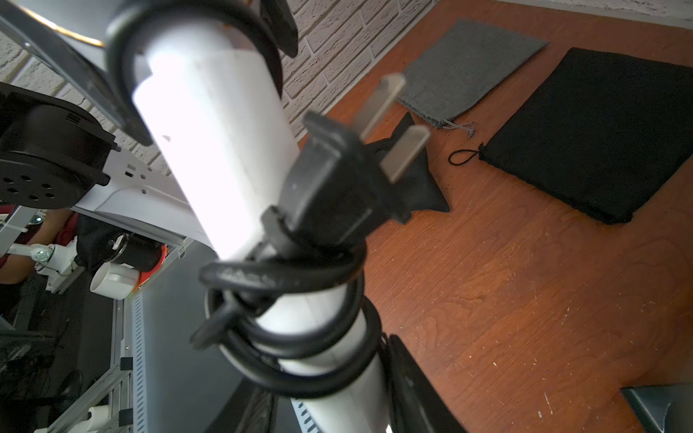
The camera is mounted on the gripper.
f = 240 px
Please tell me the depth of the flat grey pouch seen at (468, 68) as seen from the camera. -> 49.2 cm
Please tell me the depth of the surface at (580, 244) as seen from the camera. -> 32.2 cm
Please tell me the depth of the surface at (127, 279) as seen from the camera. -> 68.5 cm
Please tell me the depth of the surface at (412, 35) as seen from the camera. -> 61.3 cm
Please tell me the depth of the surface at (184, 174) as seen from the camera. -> 5.4 cm
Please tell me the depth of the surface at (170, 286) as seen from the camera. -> 65.5 cm
